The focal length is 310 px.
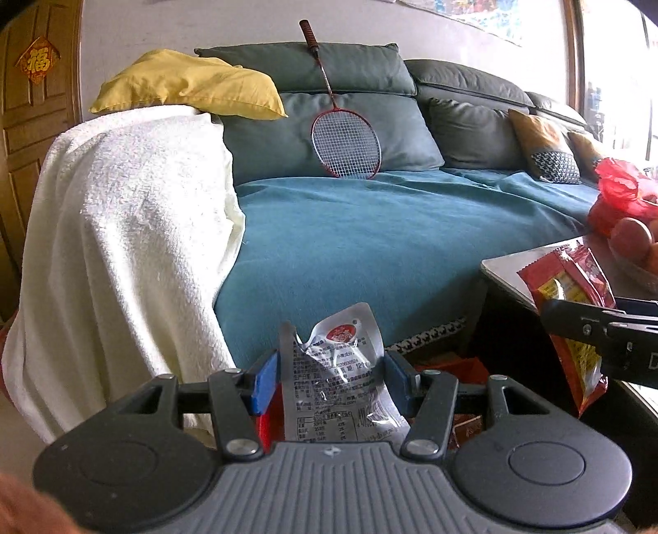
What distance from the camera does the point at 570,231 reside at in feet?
1.683

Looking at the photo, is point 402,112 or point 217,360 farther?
point 402,112

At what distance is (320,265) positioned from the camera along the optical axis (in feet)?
1.186

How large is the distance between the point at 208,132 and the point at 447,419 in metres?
0.511

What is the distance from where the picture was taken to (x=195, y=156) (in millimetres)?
320

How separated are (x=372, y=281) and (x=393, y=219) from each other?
7.68 inches

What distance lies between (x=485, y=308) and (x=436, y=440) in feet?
1.312

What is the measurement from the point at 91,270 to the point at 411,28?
5.012ft

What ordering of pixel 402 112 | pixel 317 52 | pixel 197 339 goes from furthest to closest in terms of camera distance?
1. pixel 402 112
2. pixel 317 52
3. pixel 197 339

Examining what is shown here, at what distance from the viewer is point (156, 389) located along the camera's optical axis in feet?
0.270

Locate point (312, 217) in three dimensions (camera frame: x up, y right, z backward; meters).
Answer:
(0.115, -0.033, -0.520)

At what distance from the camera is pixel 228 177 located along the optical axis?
0.621m

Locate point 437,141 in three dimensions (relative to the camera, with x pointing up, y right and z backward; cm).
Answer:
(55.0, 41.0, -104.1)

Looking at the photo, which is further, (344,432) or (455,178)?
(455,178)

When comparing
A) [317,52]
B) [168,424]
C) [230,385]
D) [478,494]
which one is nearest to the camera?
[478,494]

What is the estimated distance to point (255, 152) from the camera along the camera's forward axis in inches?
28.06

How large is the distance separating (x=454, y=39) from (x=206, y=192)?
1.564m

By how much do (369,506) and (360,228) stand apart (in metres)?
0.438

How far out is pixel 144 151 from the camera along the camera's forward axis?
22.7 cm

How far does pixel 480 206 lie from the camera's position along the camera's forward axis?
578mm

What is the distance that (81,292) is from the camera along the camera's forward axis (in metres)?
0.216

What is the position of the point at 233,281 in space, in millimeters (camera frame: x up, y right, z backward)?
(3, -121, -366)

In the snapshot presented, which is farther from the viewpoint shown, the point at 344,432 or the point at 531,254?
the point at 531,254
